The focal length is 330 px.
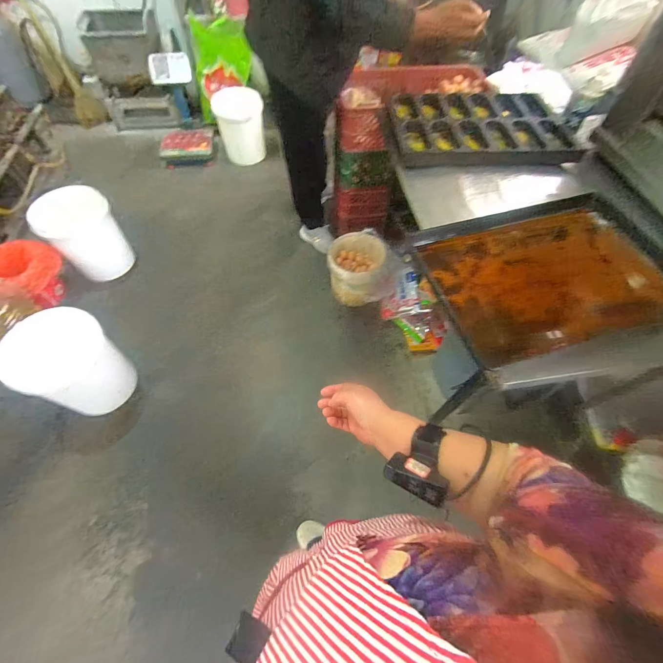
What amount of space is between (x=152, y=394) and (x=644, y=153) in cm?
196.0

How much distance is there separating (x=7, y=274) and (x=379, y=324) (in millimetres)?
1576

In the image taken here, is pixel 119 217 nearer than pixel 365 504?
No

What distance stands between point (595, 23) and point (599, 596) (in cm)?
243.1

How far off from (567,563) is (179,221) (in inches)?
86.44

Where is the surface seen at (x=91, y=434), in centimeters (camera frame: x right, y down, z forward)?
(-94.7, 40.5, 129.3)

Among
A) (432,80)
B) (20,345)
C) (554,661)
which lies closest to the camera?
(554,661)

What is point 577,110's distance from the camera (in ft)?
3.578

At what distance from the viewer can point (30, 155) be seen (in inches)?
77.78

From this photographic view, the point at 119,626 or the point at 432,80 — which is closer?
the point at 119,626

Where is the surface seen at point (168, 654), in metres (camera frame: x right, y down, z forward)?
(-0.493, 0.976, 0.989)

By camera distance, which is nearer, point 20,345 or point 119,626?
point 119,626

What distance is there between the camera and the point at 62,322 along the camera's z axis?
3.866 feet

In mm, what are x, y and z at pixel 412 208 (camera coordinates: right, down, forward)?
(246, -372, 994)

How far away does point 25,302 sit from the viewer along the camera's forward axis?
1.376 m

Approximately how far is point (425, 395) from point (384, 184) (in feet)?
3.375

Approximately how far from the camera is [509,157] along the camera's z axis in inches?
41.62

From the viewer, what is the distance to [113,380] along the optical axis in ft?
4.402

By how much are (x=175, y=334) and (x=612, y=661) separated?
1.658 metres

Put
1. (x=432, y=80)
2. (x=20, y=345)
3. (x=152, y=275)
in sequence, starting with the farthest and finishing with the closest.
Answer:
(x=152, y=275)
(x=432, y=80)
(x=20, y=345)

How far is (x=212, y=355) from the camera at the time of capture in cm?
147.9

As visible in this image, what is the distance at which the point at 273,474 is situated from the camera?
125.6 centimetres

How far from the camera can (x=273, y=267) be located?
184.8cm
